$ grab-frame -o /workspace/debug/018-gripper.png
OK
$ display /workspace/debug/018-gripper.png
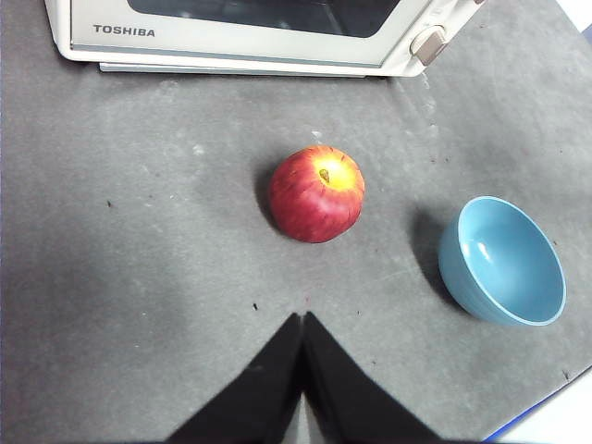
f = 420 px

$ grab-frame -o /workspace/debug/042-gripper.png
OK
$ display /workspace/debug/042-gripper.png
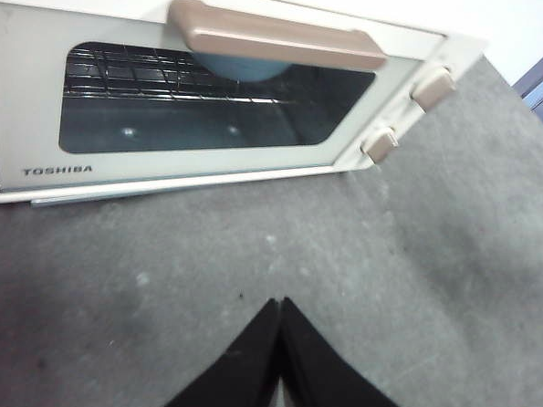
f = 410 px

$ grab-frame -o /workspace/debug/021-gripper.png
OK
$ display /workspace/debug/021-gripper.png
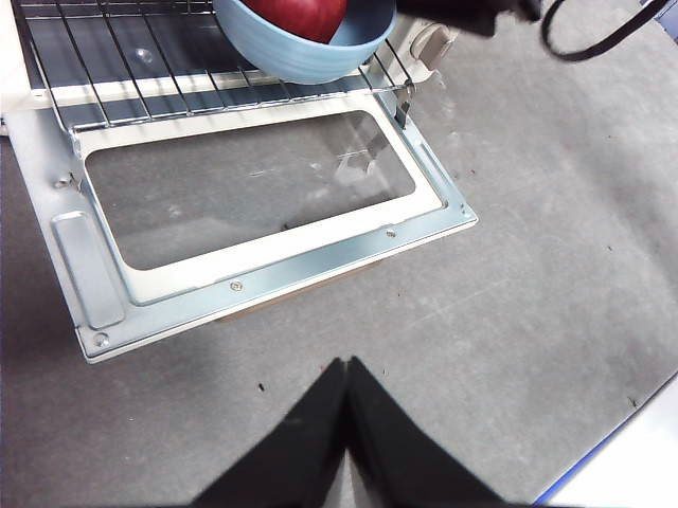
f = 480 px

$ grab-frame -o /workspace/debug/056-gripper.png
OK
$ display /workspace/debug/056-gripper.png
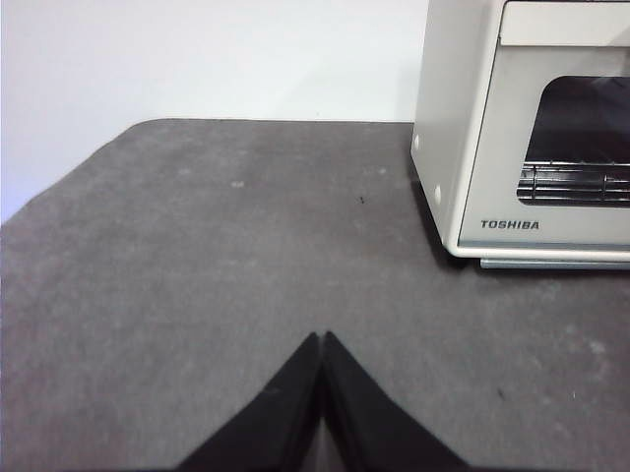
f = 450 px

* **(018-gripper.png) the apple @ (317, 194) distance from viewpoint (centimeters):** 30.0
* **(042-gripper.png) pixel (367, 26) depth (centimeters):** 26.8
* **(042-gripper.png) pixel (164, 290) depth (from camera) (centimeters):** 32.0
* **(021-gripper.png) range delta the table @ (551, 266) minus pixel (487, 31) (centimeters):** 15.1
